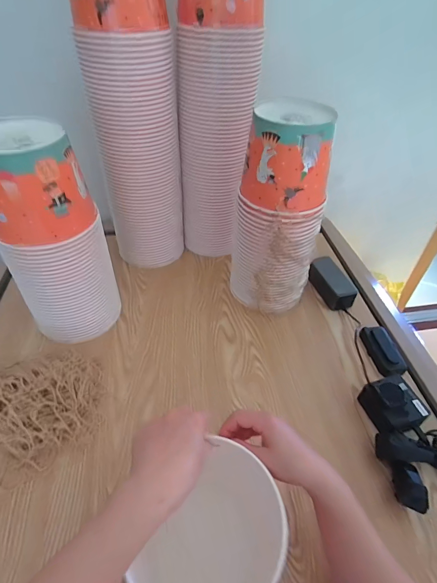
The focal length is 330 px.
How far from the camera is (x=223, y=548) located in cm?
41.4

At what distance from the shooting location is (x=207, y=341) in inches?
25.50

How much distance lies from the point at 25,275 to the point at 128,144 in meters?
0.299

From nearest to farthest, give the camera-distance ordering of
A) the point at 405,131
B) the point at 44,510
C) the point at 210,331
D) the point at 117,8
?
the point at 44,510 < the point at 117,8 < the point at 210,331 < the point at 405,131

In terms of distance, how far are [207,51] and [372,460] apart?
0.727 metres

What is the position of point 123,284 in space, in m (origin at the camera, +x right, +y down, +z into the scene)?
(-0.215, -0.015, 0.751)

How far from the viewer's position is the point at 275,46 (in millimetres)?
1158

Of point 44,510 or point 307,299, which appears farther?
point 307,299

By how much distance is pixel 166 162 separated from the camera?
67.2 centimetres

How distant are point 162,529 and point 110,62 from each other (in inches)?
27.01

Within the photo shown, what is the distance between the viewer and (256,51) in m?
0.605

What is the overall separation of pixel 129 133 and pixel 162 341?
39.2cm

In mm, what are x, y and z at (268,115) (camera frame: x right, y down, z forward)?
(79, -276, 522)

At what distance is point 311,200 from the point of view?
548 millimetres

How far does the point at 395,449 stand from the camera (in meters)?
0.472

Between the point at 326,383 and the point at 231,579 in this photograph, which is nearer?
the point at 231,579

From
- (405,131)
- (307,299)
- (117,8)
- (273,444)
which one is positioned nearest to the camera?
(273,444)

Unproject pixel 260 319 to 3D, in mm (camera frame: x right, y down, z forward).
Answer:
(87, 58, 693)

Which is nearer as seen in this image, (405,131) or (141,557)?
(141,557)

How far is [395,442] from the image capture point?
47.5cm

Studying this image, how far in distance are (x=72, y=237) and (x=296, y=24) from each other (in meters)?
1.106

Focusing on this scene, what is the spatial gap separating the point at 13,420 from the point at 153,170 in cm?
49.4

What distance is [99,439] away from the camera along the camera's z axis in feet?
1.664
